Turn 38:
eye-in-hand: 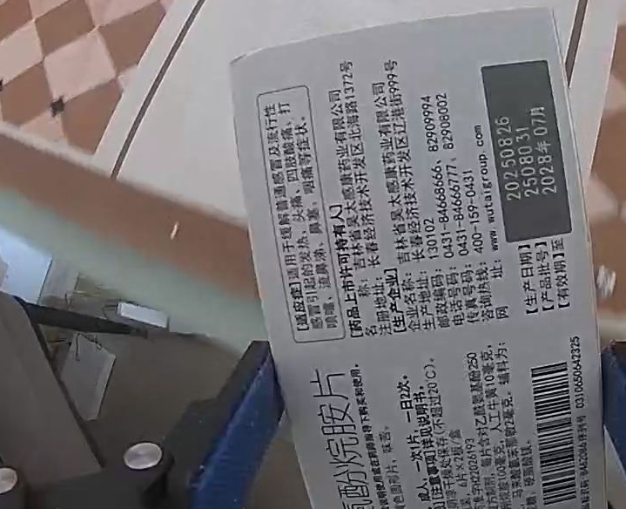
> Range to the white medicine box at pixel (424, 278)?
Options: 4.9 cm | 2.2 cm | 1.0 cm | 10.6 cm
10.6 cm
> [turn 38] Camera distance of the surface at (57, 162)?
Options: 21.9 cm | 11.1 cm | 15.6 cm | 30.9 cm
30.9 cm
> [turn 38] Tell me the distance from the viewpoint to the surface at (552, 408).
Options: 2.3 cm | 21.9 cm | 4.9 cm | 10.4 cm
10.4 cm
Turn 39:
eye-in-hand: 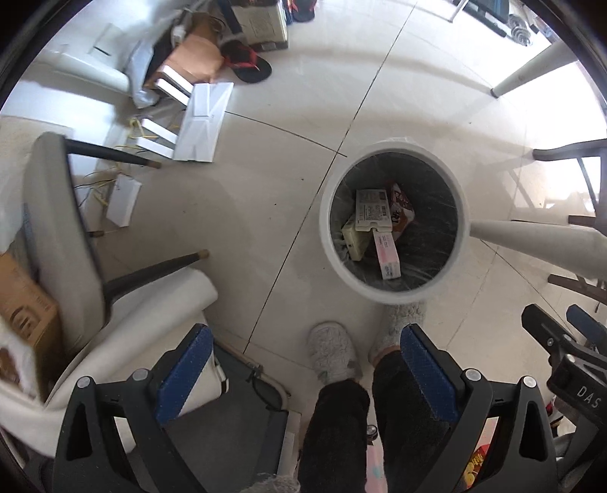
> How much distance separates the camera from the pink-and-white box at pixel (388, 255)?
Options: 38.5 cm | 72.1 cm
38.5 cm
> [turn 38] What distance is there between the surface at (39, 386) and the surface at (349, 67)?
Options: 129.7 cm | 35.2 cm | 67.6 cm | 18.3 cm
67.6 cm
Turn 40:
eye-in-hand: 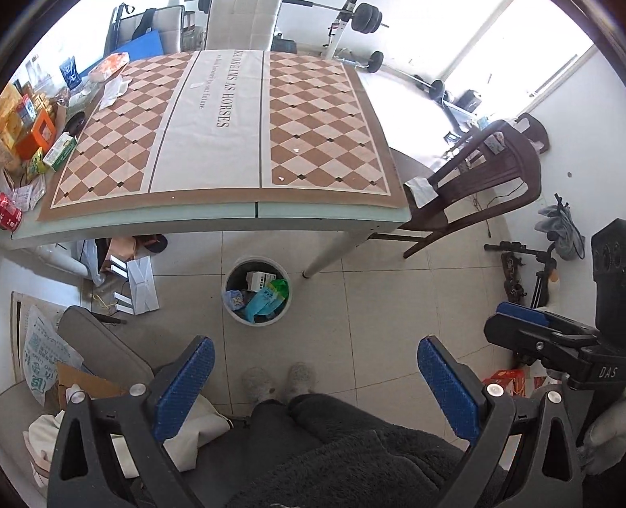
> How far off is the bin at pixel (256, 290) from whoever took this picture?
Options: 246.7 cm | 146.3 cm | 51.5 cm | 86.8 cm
86.8 cm
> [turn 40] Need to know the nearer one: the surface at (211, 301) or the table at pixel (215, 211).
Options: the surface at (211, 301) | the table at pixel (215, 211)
the table at pixel (215, 211)
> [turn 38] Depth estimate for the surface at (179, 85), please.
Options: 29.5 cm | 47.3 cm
29.5 cm
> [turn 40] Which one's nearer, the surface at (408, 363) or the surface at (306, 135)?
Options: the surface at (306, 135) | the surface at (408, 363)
the surface at (306, 135)
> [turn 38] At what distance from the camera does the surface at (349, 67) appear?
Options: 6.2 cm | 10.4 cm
10.4 cm
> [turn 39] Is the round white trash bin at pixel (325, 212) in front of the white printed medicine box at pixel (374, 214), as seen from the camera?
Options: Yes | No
Yes
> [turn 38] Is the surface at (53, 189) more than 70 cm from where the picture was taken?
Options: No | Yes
No
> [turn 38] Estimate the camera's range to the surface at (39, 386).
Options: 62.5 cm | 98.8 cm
62.5 cm
